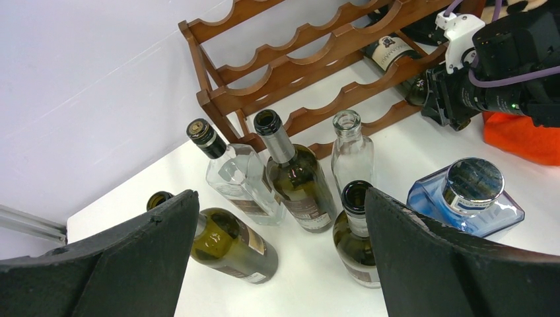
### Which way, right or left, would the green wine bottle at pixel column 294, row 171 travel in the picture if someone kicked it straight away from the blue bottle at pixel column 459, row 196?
left

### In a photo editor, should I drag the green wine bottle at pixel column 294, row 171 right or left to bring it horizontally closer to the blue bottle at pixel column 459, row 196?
right

